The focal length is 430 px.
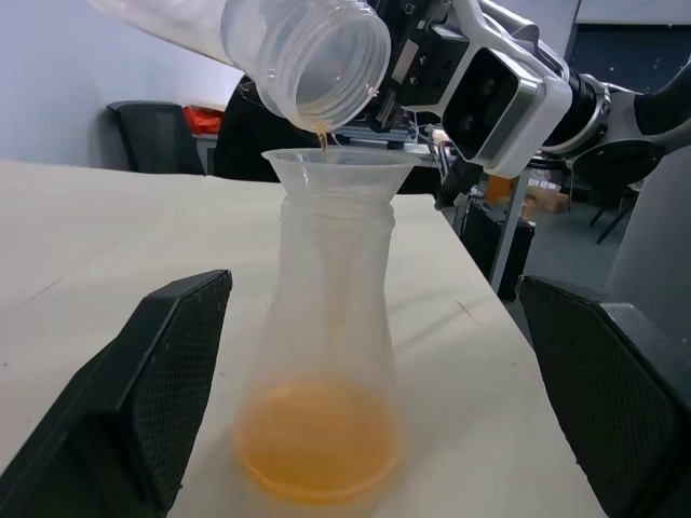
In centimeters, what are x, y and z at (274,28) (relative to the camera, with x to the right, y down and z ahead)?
(-2.4, -8.0, 14.4)

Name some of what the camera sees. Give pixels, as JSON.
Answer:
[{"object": "bottle", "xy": [321, 355]}, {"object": "funnel", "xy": [337, 166]}]

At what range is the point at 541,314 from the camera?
0.091 m

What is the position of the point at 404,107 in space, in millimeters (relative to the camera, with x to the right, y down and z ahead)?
(29, -75, 208)

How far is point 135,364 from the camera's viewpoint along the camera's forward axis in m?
0.060

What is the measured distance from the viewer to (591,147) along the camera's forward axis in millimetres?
312

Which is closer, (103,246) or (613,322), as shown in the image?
(613,322)

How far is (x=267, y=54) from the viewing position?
148 millimetres

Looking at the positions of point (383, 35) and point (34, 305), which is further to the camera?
point (34, 305)

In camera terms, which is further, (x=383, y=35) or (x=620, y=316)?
(x=383, y=35)

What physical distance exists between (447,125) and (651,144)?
197 mm

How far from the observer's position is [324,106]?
0.167m

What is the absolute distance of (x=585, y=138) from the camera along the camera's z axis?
30.2 centimetres

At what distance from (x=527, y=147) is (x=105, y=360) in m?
0.172

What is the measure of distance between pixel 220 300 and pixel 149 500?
0.138ft

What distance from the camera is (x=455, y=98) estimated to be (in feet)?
0.656

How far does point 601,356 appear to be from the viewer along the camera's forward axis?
70mm

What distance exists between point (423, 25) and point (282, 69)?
0.256 ft
